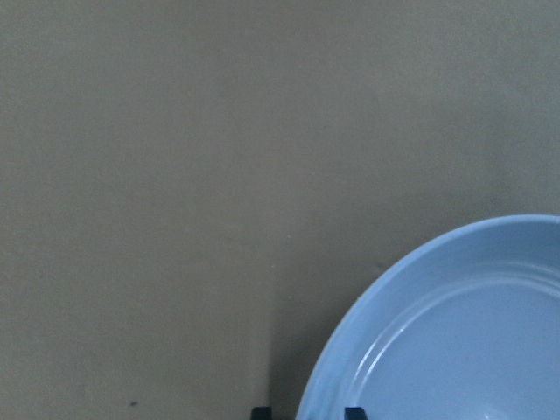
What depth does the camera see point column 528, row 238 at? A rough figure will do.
Approximately 17 centimeters

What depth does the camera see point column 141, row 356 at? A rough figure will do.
Approximately 16 centimeters

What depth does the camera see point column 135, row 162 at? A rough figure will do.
Approximately 16 centimeters

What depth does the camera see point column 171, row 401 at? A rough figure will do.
Approximately 16 centimeters

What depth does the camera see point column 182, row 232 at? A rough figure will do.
Approximately 16 centimeters

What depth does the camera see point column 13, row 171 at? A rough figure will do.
Approximately 16 centimeters

